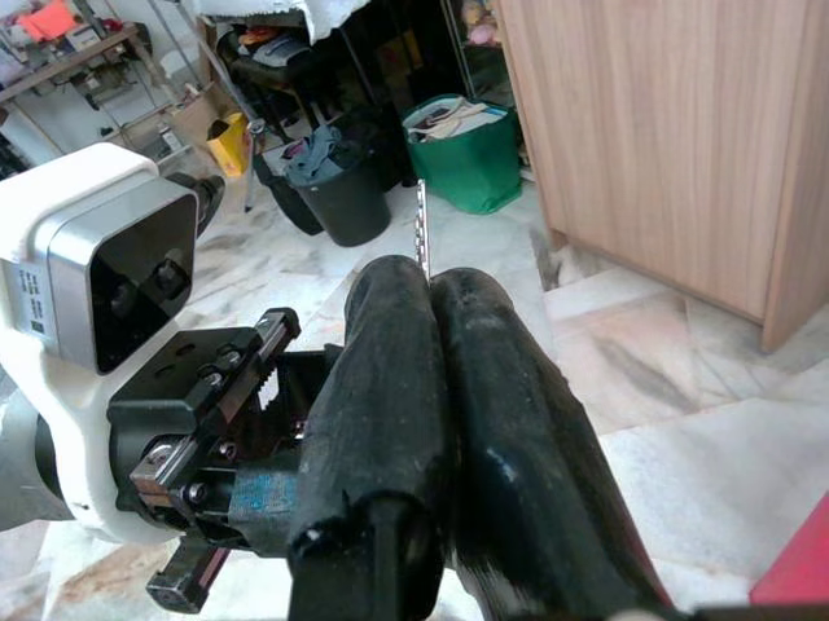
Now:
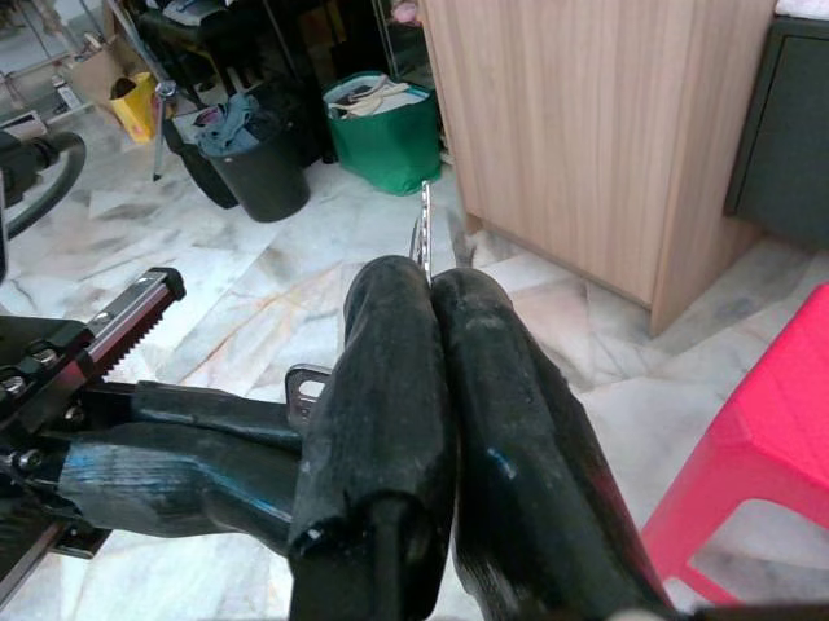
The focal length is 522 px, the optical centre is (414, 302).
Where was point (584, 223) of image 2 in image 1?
[682, 233]
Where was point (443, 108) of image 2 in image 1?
[524, 125]
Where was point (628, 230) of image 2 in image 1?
[733, 240]
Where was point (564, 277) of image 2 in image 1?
[659, 291]
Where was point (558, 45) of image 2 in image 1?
[649, 51]
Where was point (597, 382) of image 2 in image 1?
[703, 403]
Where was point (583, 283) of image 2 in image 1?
[682, 298]
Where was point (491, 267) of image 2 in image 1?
[578, 282]
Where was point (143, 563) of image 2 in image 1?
[242, 578]
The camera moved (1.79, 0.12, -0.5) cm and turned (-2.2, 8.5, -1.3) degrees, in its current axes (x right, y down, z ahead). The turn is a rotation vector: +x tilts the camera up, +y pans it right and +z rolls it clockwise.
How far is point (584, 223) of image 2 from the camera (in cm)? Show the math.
Match in image 1: (682, 233)
Lens distortion: small
Without the rotation = (682, 233) rotated by (2.2, -8.5, 1.3) degrees = (593, 222)
Parallax in x = 593 - 584 = 9 px, too small to triangulate
Depth by eye ~ 101.7 cm
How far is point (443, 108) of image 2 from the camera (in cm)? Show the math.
Match in image 1: (524, 125)
Lens distortion: small
Without the rotation = (524, 125) rotated by (2.2, -8.5, 1.3) degrees = (450, 108)
Parallax in x = 450 - 443 = 7 px, too small to triangulate
Depth by eye ~ 115.6 cm
